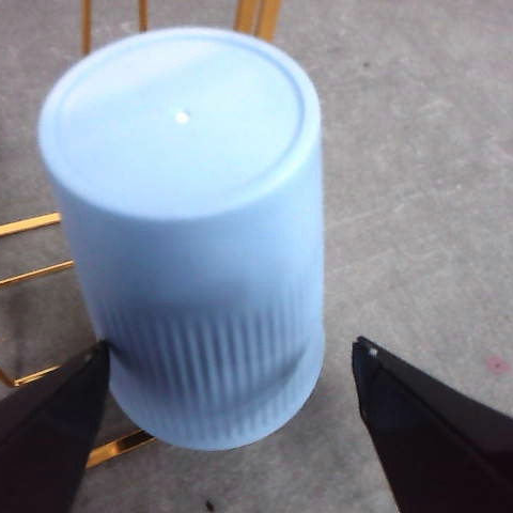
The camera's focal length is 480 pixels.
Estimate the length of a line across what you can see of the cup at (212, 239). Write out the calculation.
Physical span ~ 11.3 cm
Endpoints: (151, 31), (270, 434)
Span in pixels = sqrt((270 - 151)**2 + (434 - 31)**2) = 420 px
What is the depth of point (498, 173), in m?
0.348
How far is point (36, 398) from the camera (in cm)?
9.7
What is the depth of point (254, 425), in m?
0.138
